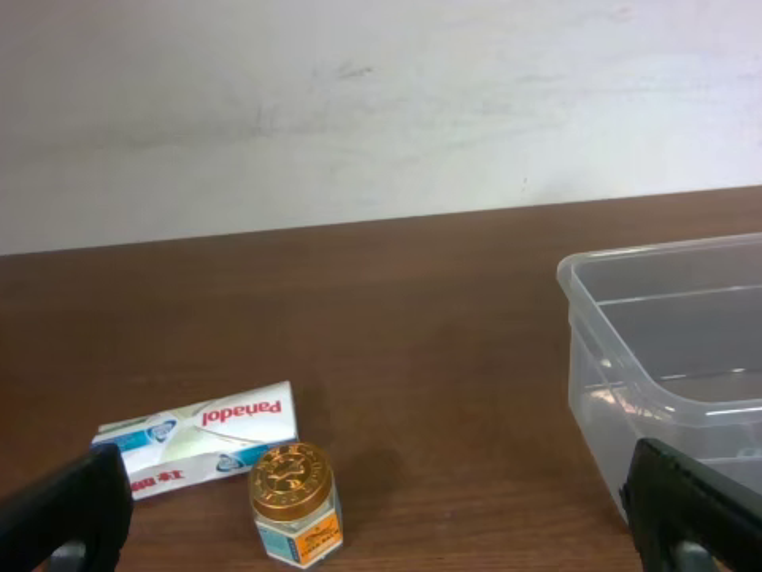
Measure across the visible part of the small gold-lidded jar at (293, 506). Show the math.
Actual span: about 3.9 cm
Endpoints: (255, 515), (337, 497)
Span in the image = sqrt((337 - 255)^2 + (515 - 497)^2) = 84 px
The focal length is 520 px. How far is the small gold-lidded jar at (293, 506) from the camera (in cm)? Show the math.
Depth = focal length * actual span / span in the image = 520 * 3.9 / 84 = 24.1 cm
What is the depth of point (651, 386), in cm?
20.5
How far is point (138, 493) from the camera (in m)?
0.294
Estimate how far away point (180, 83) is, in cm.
55.7
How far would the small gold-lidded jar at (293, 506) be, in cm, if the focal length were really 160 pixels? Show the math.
Depth = focal length * actual span / span in the image = 160 * 3.9 / 84 = 7.4 cm
